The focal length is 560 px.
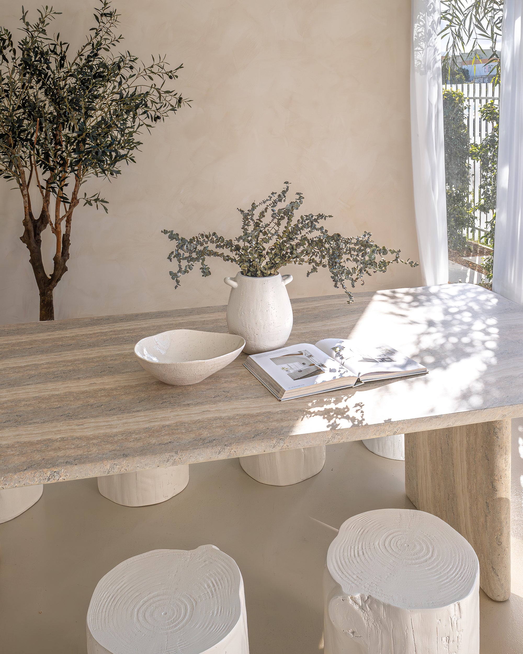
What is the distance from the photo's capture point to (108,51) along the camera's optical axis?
3035 millimetres

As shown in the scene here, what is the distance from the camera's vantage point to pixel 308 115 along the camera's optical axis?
3.58m

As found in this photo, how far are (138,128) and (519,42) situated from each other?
211cm

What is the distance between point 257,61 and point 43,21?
4.25 ft

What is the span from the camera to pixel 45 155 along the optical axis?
109 inches

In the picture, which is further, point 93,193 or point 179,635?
point 93,193

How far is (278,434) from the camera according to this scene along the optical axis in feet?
3.90

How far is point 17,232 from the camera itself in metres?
3.39

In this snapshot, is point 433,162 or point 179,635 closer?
point 179,635

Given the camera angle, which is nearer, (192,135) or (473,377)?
(473,377)

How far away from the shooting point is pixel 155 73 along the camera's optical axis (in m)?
2.89

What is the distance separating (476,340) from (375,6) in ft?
9.13

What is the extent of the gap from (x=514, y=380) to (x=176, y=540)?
1.23m

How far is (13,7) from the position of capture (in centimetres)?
311

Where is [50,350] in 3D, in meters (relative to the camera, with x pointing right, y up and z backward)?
(-0.64, -0.07, -1.70)

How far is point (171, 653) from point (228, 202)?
115 inches

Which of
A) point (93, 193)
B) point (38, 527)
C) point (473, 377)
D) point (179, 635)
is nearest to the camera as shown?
point (179, 635)

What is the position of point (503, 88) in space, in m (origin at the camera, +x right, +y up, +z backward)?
(1.27, 1.26, -2.93)

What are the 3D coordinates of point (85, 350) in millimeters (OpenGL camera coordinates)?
(-532, -72, -1688)

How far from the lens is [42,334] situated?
6.03 feet

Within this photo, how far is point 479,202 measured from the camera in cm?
346

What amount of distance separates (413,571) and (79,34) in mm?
3265

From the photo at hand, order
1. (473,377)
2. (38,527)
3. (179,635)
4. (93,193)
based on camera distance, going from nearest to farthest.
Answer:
1. (179,635)
2. (473,377)
3. (38,527)
4. (93,193)
